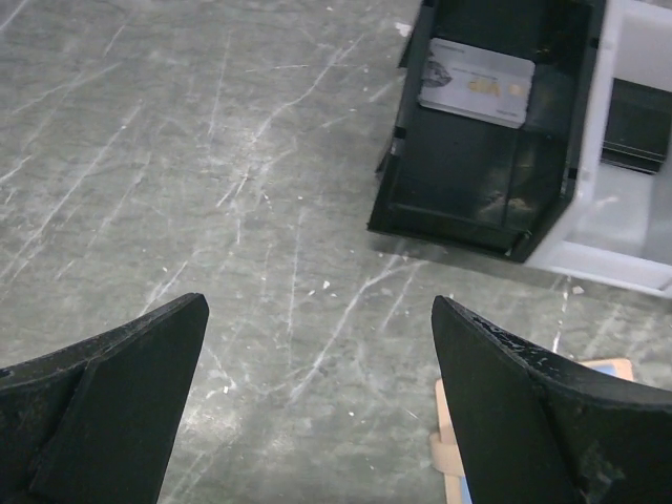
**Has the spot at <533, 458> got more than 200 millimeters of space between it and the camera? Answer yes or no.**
No

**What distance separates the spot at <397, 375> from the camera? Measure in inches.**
12.7 inches

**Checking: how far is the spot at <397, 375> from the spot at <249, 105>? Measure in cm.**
24.6 centimeters

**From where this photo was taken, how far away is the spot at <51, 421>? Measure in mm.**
71 millimeters

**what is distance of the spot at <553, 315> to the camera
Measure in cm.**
33.1 centimeters

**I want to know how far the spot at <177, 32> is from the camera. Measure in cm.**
33.4 centimeters

